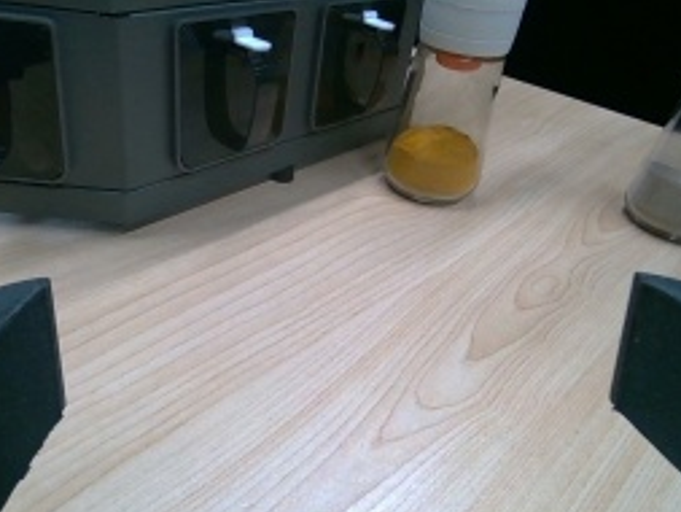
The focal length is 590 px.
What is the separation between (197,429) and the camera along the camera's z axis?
247mm

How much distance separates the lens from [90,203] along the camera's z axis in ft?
1.13

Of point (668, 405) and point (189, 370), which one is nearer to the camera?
point (668, 405)

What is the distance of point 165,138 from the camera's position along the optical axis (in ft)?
1.13

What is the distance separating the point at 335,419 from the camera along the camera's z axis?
266 millimetres

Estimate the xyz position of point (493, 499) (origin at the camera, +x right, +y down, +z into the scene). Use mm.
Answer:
(61, 99, 244)

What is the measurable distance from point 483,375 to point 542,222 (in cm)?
19.4

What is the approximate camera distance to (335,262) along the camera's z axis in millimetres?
372

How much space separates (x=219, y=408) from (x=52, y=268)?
143mm

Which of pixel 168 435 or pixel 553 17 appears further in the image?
pixel 553 17

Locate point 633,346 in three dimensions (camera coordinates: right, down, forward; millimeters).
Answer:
(49, 15, 103)

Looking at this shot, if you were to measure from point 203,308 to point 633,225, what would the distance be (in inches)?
13.65

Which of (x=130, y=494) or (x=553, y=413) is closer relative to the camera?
(x=130, y=494)

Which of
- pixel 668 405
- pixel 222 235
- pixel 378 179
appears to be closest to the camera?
pixel 668 405

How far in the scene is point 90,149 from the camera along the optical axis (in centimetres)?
32.4

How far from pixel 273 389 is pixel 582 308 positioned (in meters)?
0.20

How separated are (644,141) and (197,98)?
0.51 m

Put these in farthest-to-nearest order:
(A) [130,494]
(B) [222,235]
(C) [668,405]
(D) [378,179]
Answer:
(D) [378,179]
(B) [222,235]
(A) [130,494]
(C) [668,405]

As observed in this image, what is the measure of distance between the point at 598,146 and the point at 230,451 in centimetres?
52.2

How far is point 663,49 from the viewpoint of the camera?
809 mm

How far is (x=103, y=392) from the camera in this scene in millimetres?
255

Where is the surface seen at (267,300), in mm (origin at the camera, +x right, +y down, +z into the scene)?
(-42, 25, 330)

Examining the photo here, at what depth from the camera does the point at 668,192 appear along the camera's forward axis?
17.78 inches
